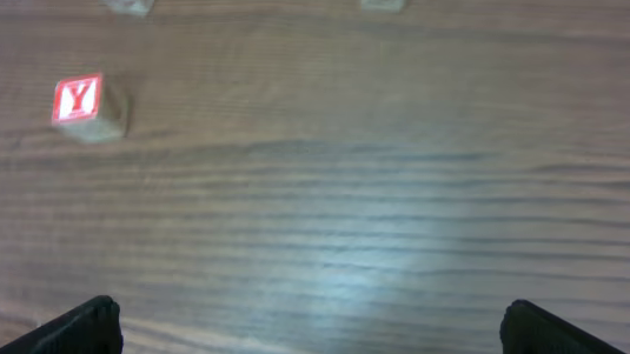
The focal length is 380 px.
Point (544, 26) appears at a camera distance of 24.0 centimetres.
Point (466, 246) appears at a camera distance of 20.4 centimetres.
Point (402, 25) appears at a camera distance of 25.5 centimetres.
Point (526, 298) appears at a camera distance of 19.2 centimetres.
Point (256, 232) appears at a camera distance of 22.3 centimetres.
